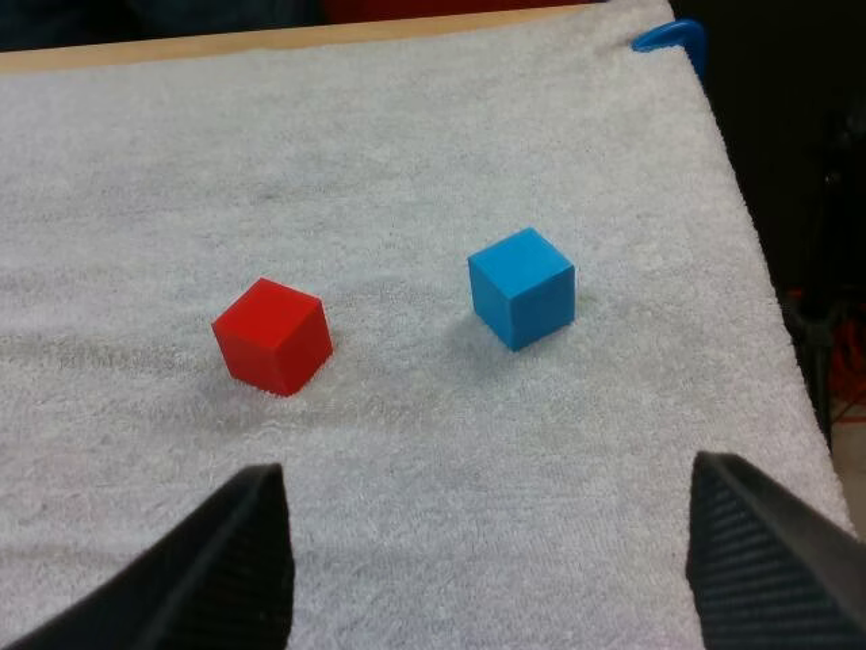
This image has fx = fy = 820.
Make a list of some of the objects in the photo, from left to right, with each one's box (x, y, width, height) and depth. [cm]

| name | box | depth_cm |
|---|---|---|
| white towel | [0, 0, 848, 650] | 37.0 |
| red cube | [212, 278, 121, 117] | 39.1 |
| blue cube | [468, 228, 107, 123] | 39.9 |
| blue clamp | [632, 19, 76, 61] | 62.0 |

